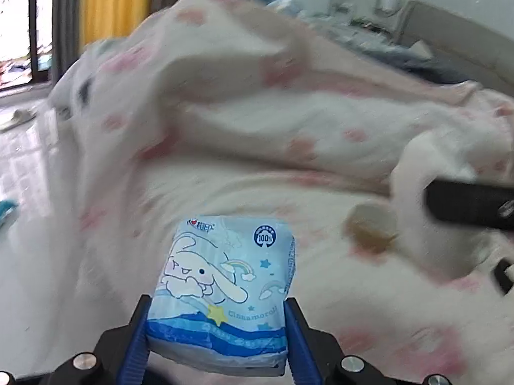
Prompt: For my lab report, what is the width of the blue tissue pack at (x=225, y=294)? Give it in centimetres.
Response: 5.4 cm.

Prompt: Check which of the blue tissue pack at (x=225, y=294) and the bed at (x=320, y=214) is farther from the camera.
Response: The bed.

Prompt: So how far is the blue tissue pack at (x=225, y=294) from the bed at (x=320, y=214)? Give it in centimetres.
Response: 17.1 cm.

